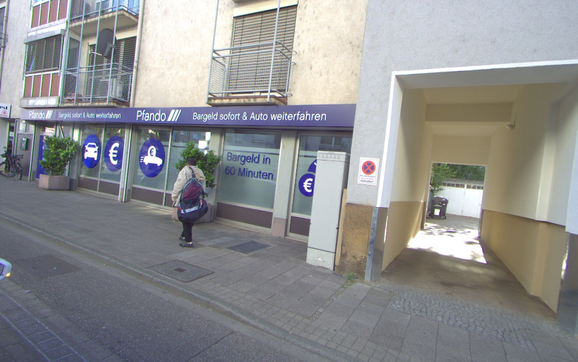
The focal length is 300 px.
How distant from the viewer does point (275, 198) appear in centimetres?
707

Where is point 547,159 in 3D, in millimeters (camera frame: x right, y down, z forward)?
(4220, -473, 4877)

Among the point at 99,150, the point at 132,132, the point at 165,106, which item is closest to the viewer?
the point at 165,106

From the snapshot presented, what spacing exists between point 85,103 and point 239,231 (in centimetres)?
728

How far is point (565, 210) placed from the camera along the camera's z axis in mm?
4145

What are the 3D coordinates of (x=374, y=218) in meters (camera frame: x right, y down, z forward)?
(1.29, 0.43, 4.55)

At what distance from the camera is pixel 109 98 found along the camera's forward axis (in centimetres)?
935

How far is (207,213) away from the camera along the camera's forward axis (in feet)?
17.8

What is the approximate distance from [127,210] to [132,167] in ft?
6.13

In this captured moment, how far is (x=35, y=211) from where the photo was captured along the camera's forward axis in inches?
279

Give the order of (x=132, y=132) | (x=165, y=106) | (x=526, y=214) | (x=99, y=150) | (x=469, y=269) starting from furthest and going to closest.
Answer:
(x=99, y=150) > (x=132, y=132) > (x=165, y=106) > (x=469, y=269) > (x=526, y=214)

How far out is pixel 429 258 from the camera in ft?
22.9

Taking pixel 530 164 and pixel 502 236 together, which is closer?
pixel 530 164

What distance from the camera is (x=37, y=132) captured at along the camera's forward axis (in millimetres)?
12719

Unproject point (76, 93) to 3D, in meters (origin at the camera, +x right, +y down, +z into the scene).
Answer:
(-7.32, -3.13, 10.17)

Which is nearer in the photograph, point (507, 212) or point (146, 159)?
point (507, 212)

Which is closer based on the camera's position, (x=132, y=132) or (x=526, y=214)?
(x=526, y=214)

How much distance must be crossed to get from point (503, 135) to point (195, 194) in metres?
9.64

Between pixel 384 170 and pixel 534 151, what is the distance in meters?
3.32

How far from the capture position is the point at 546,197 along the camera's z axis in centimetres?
487

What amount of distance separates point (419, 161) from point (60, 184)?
12.3 m

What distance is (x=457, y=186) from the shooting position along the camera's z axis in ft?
90.4

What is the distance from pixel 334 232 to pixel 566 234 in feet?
10.7
